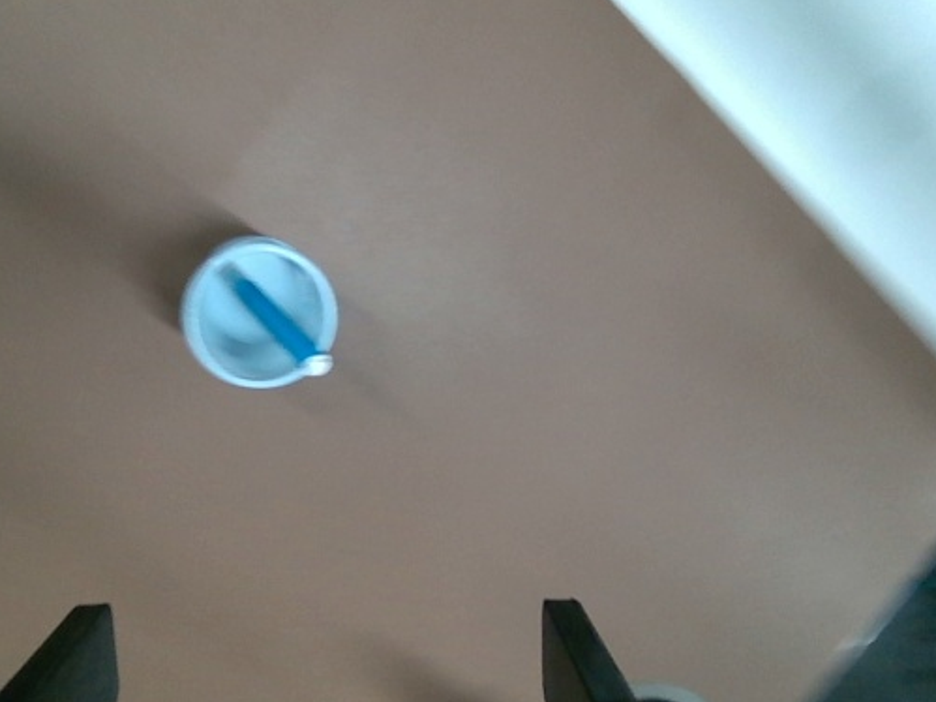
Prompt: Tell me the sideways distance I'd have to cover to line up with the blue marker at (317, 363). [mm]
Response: My estimate is 23 mm left.

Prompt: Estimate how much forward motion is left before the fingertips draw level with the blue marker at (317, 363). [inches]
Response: 11.0 in along the approach axis.

